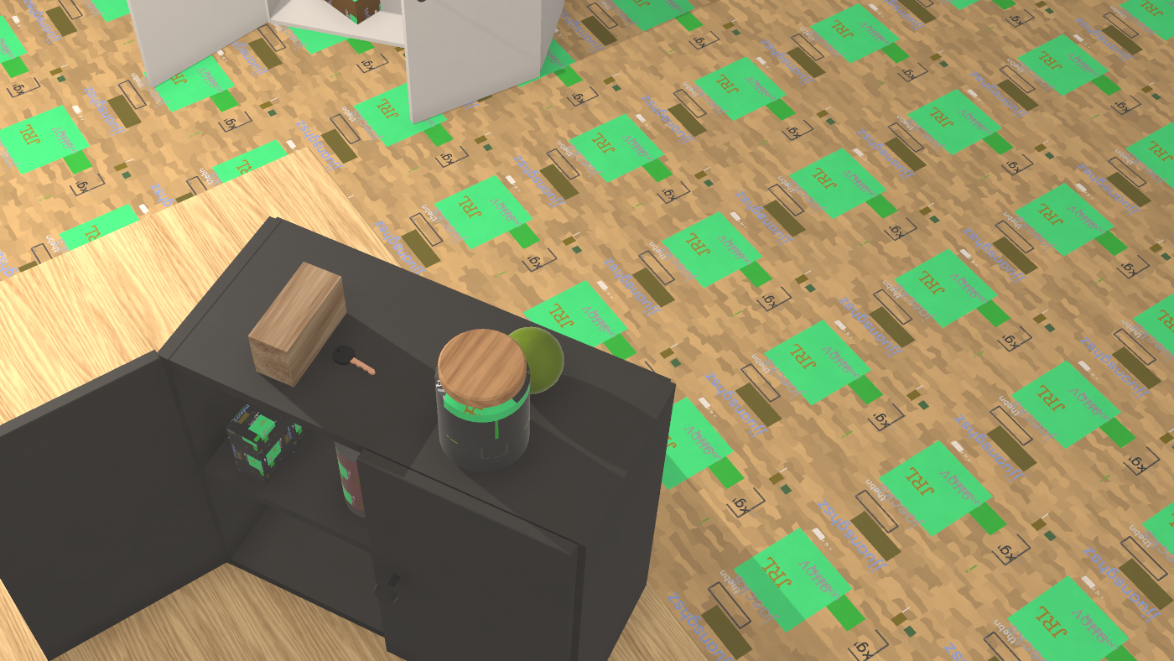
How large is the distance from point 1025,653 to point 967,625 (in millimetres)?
105

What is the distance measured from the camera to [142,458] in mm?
1630

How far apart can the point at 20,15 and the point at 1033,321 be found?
2295mm

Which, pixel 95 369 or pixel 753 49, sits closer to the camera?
pixel 95 369

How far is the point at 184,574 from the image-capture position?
184.0 cm

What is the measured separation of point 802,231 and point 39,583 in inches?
72.33

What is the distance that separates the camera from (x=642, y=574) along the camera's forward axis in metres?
1.824

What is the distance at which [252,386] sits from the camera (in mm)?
1517

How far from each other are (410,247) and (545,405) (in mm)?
1576

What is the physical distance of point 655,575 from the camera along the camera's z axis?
262.2 centimetres

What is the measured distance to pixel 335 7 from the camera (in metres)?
3.436

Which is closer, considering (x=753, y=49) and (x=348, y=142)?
(x=348, y=142)

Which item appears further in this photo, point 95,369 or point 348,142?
point 348,142

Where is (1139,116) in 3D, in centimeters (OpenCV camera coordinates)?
(121.7, -47.2, 334.3)

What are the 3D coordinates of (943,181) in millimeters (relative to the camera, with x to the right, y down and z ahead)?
(754, -314, 3203)

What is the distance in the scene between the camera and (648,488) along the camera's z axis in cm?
162.6

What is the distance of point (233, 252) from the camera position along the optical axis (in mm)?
2180

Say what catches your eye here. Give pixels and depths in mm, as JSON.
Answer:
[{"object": "block", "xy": [298, 324], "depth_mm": 1491}, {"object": "jar", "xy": [483, 400], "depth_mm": 1369}]
